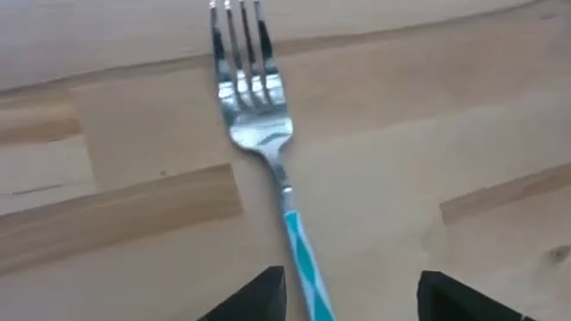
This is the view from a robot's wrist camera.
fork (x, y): (292,225)
